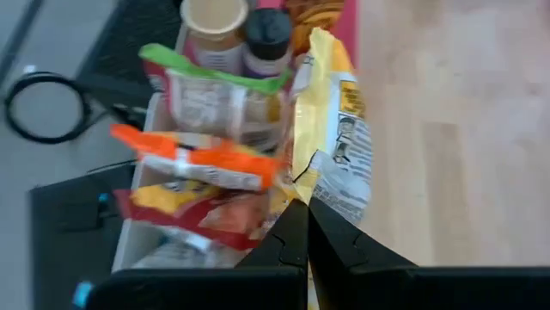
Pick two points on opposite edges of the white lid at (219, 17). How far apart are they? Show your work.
Physical size ~ 5.6 cm
Endpoints: (182, 17), (245, 17)
Size in the image = 245 - 182 = 63 px
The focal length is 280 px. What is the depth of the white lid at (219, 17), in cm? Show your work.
Depth = focal length * physical size / size in the image = 280 * 5.6 / 63 = 24.9 cm
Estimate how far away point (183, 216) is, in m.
0.184
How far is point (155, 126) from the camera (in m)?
0.246
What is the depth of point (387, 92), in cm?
36.6
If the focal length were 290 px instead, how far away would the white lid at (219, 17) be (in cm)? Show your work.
Depth = focal length * physical size / size in the image = 290 * 5.6 / 63 = 25.8 cm
